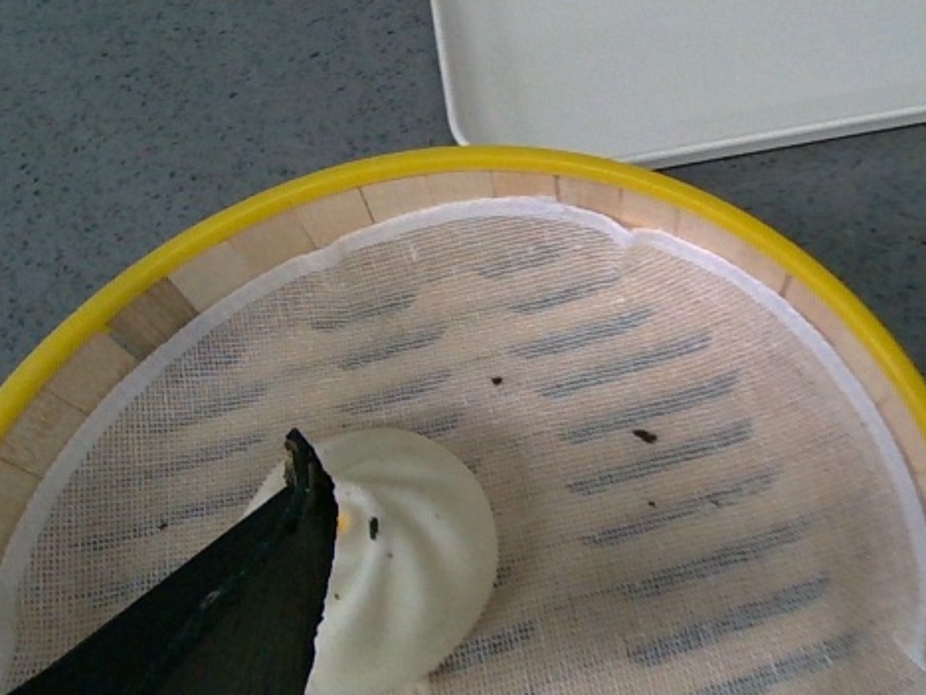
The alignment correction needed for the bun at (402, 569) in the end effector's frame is 44 millimetres left and 49 millimetres down.
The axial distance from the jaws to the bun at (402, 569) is 34 millimetres.
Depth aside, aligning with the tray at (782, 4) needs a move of 74 millimetres right and 24 millimetres up.
